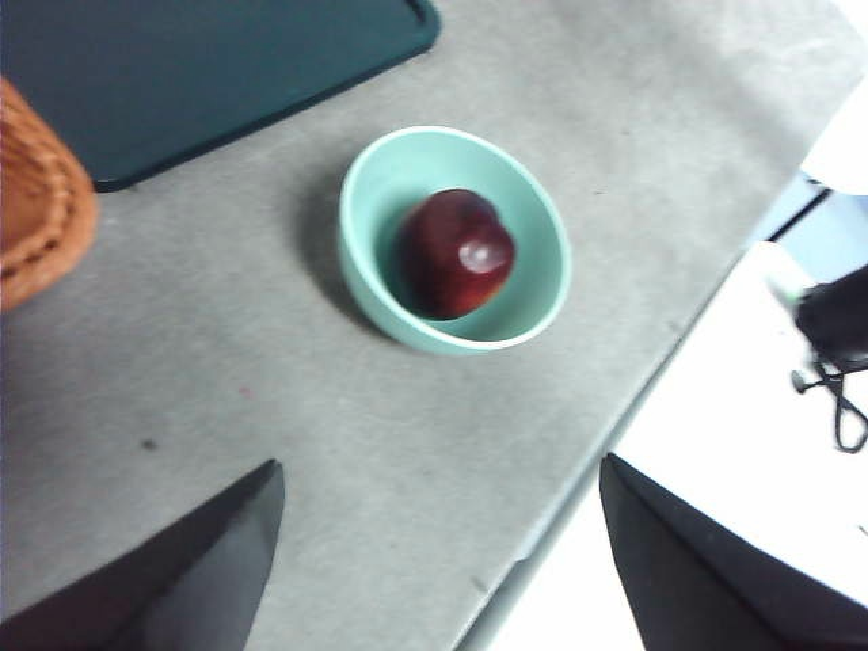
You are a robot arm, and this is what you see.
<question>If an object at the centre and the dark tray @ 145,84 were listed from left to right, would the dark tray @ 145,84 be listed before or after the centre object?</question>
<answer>before</answer>
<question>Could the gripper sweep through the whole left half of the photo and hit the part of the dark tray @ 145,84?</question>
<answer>yes</answer>
